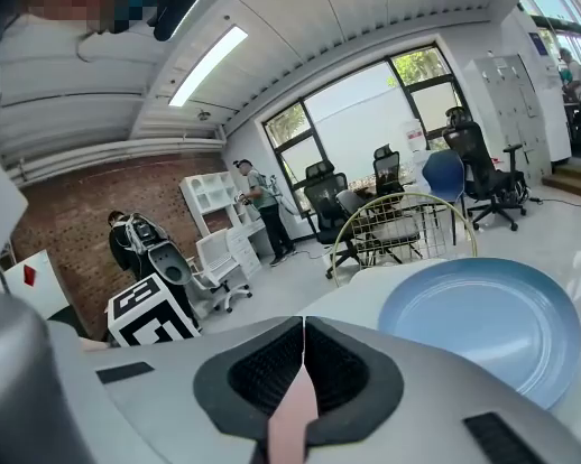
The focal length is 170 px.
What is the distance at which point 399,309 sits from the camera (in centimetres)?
20.4

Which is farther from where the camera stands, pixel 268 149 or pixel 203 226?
pixel 268 149

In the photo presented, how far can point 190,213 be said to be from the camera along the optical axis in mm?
2625

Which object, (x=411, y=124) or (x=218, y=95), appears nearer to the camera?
(x=411, y=124)

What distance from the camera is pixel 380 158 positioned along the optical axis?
6.925 ft

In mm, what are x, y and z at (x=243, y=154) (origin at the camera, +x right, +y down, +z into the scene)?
(-974, -1600, 3275)

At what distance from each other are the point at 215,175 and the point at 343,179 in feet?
7.732

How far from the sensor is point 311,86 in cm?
232.5

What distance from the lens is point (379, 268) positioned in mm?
649

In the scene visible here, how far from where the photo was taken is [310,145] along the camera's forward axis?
2.891 m

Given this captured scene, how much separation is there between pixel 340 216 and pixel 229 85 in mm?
2557

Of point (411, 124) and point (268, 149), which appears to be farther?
point (268, 149)

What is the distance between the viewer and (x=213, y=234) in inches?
70.62

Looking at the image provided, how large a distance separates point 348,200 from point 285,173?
2.360 meters

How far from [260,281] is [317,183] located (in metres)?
1.500

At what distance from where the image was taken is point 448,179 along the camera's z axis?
1.180 metres

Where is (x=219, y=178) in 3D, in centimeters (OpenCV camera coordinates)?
(-135.4, -100.1, 302.6)

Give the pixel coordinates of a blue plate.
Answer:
(483, 322)
